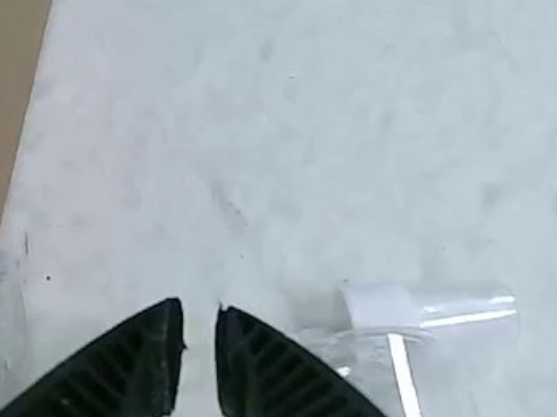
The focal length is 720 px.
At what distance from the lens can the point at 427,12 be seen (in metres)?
0.29

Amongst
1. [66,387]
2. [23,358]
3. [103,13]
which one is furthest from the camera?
[103,13]

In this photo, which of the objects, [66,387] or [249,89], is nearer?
[66,387]

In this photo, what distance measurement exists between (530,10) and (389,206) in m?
0.12

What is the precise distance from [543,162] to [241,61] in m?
0.11

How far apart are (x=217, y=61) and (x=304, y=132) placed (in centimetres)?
4.7

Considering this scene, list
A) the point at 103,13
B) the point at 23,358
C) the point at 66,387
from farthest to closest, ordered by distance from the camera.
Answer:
the point at 103,13 > the point at 23,358 > the point at 66,387

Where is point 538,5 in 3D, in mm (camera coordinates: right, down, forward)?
(101, -79, 294)

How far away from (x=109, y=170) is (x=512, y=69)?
0.15 m

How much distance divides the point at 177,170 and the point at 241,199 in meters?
0.02

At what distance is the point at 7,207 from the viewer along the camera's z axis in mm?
229

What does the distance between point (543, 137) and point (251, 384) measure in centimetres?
17.5

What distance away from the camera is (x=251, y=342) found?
12.6 centimetres

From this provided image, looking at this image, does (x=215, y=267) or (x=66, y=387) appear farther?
(x=215, y=267)

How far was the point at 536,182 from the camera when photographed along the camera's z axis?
24.2 centimetres

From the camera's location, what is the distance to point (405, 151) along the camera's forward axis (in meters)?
0.25

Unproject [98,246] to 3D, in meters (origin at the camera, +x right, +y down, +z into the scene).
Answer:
(-0.056, 0.012, 0.220)

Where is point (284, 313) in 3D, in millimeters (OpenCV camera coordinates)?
(2, 31, 210)

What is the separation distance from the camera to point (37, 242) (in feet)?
0.72

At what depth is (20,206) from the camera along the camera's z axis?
228 millimetres

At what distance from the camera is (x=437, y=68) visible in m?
0.27

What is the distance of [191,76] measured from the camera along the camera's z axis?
266 mm
